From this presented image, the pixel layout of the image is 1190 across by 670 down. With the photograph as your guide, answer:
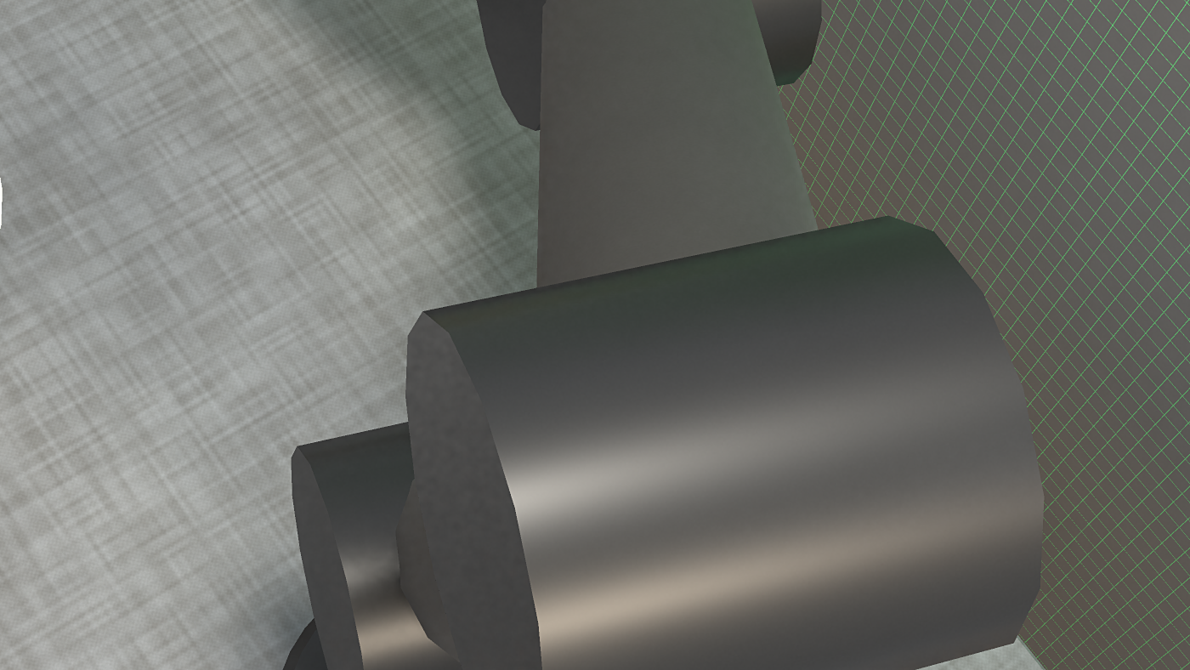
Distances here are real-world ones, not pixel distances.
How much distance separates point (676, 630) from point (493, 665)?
1.77 inches

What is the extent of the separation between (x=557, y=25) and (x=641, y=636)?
0.279 m

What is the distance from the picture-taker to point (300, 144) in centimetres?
83.9

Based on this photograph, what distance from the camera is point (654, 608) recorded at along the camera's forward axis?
0.341 meters

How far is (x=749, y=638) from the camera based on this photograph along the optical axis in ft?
1.147

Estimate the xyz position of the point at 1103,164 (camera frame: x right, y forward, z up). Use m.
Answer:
(0.175, 0.736, 0.059)

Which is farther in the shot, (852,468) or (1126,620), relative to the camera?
(1126,620)

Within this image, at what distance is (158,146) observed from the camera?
0.829 m

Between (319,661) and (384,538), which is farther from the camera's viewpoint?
(319,661)

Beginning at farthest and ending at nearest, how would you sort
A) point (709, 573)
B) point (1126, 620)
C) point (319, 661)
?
point (1126, 620), point (319, 661), point (709, 573)

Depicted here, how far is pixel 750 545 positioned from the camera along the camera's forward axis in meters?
0.344

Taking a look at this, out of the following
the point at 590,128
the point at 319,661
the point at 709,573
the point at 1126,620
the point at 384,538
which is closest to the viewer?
the point at 709,573

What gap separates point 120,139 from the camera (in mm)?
828

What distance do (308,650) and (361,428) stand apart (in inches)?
4.12

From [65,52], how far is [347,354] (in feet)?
0.559

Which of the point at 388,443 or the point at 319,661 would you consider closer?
the point at 388,443

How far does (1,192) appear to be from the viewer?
665 millimetres

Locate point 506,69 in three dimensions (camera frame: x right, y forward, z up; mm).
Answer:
(-29, 696, 87)

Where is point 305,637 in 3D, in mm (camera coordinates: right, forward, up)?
(-97, 716, -101)

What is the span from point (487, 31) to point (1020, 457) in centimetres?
38.7

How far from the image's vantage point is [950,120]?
797mm

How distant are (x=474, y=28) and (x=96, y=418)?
0.228m

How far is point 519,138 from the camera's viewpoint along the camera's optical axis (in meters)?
0.857
